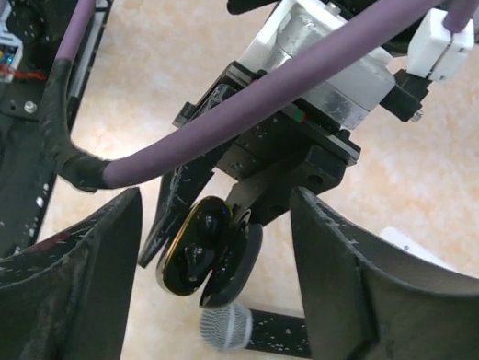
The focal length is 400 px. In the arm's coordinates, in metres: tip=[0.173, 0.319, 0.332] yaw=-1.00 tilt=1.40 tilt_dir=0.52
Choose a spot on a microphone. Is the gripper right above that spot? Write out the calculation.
Microphone: pixel (236, 327)
Where the gripper would land: (186, 241)
Error right in the picture ~ 0.090 m
Error up in the picture ~ -0.020 m
Picture right, in the arm's axes = (cos(yaw), sin(yaw)) = (cos(-1.00), sin(-1.00)) = (0.540, -0.841)
Picture up, in the arm's axes = (-sin(yaw), cos(yaw)) = (0.841, 0.540)
Move = error right * picture right + error up * picture up = 0.090 * (0.540, -0.841) + (-0.020) * (0.841, 0.540) = (0.032, -0.086) m
New position = tip + move = (0.173, 0.319) + (0.032, -0.086) = (0.205, 0.233) m
Length of the move = sqrt(0.032**2 + (-0.086)**2) = 0.092 m
Lined up (within 0.02 m)? 0.092 >= 0.02, so no
